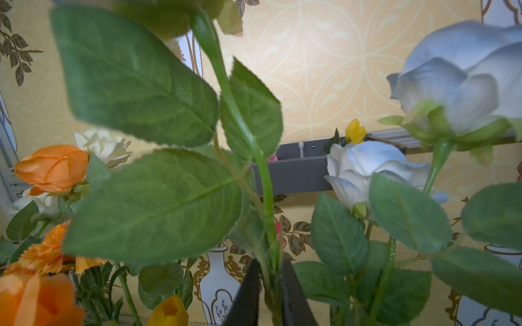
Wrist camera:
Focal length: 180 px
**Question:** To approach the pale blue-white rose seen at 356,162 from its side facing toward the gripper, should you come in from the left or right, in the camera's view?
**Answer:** left

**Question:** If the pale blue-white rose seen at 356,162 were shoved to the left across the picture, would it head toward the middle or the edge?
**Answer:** the middle

